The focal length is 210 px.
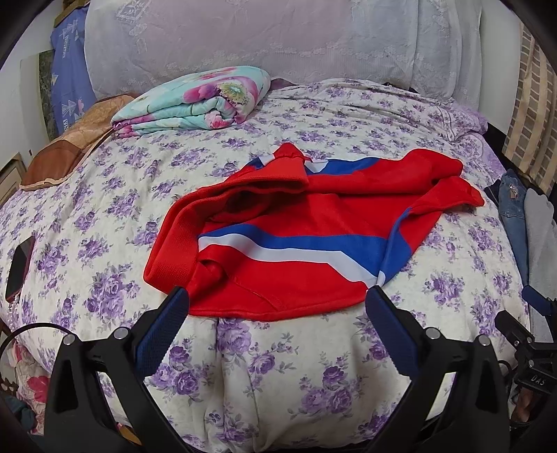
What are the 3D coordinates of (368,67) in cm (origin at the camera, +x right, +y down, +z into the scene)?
(35.3, -62.2, 59.1)

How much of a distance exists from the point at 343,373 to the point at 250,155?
353 millimetres

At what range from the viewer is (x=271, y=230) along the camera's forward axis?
0.246 metres

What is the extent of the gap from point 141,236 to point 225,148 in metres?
0.230

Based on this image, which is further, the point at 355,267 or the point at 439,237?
the point at 439,237

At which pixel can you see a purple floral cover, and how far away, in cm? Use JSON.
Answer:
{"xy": [279, 366], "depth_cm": 14.6}

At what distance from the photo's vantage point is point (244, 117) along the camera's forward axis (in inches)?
18.49

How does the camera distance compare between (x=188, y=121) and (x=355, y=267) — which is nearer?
(x=355, y=267)

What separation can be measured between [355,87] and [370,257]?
28.54 inches

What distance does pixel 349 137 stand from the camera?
477mm

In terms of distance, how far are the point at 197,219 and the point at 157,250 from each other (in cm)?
5.4

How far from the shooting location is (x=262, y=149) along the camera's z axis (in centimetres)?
39.3

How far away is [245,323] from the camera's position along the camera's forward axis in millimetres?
172

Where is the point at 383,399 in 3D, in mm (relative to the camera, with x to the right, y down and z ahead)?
(87, 140, 118)

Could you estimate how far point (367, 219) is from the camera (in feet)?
0.856

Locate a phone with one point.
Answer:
(19, 268)

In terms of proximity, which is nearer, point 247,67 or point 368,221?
point 368,221

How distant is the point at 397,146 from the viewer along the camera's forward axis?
46.6 cm

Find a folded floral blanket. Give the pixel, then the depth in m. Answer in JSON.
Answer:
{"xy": [195, 105], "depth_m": 0.446}

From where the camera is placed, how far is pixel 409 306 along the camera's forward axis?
177 millimetres
